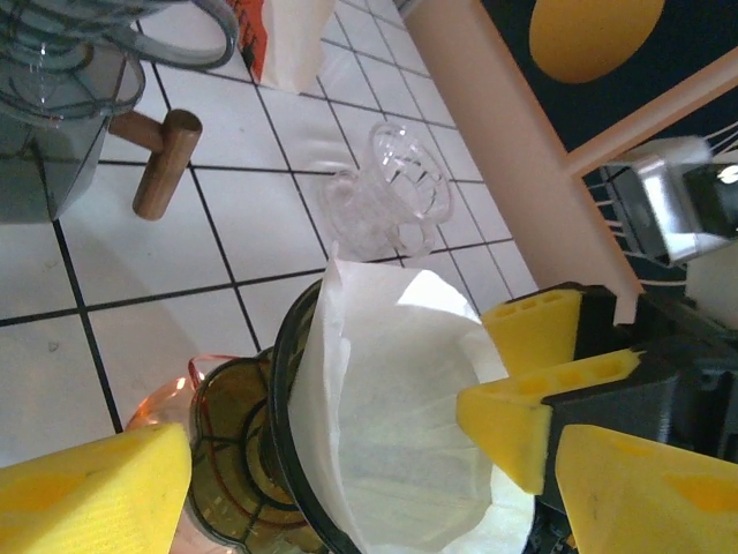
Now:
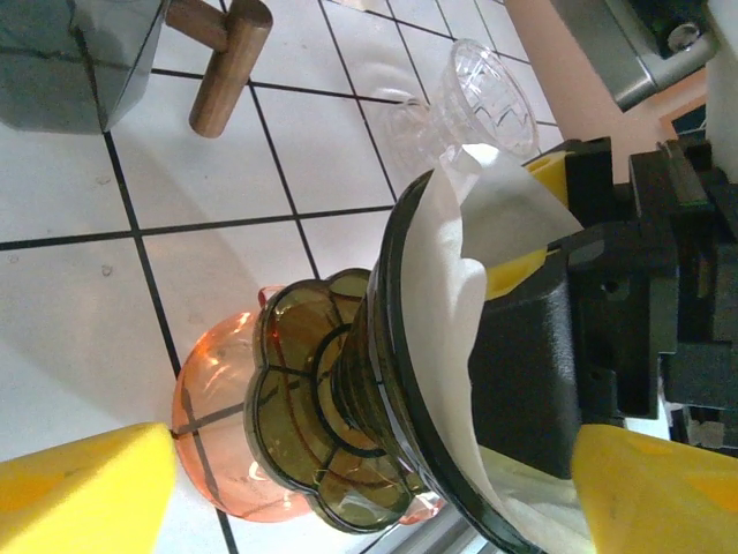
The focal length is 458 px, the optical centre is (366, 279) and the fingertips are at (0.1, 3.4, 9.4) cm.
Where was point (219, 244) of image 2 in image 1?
[161, 314]
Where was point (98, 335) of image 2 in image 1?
[43, 406]
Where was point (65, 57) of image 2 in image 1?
[17, 156]
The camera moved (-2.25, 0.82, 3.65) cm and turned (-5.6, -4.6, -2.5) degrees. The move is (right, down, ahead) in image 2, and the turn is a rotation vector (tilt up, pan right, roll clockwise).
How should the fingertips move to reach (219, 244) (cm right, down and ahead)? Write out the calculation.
Same point in image 1: (161, 314)
Lens distortion: small
Without the rotation = (161, 314) rotated by (5.6, 4.6, 2.5) degrees = (204, 261)
Parallax in y = 261 - 244 = 17 px
Pixels from centre = 261 - 279 = -18 px
Depth = (focal length · move down - pixels from centre · move ahead) / parallax = (458 · 0.82 - (-18) · 3.65) / 17 = (375.56 - (-65.7)) / 17 = 441.26 / 17 = 26.0 cm
Right of the camera = (x - centre x) · depth / focal length = (219 - 366) · 26.0 / 458 = -8.3 cm
Down from the camera = (y - centre y) · depth / focal length = (244 - 279) · 26.0 / 458 = -2.0 cm
Offset = (right, down, depth) - fingertips = (-8.3, -2.0, 26.0) - (0.1, 3.4, 9.4) = (-8.4, -5.4, 16.6) cm
Between the fingers? no
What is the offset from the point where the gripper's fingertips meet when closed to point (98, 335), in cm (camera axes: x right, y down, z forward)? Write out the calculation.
Same point in image 1: (43, 406)
Lens distortion: small
Without the rotation = (43, 406) rotated by (5.6, 4.6, 2.5) degrees = (97, 341)
Parallax in y = 341 - 335 = 6 px, too small to triangulate
Depth ≈ 20.5 cm
Right of the camera = (x - centre x) · depth / focal length = (98 - 366) · 20.5 / 458 = -12.0 cm
Down from the camera = (y - centre y) · depth / focal length = (335 - 279) · 20.5 / 458 = 2.5 cm
Offset = (right, down, depth) - fingertips = (-12.0, 2.5, 20.5) - (0.1, 3.4, 9.4) = (-12.1, -0.9, 11.1) cm
Between the fingers? no
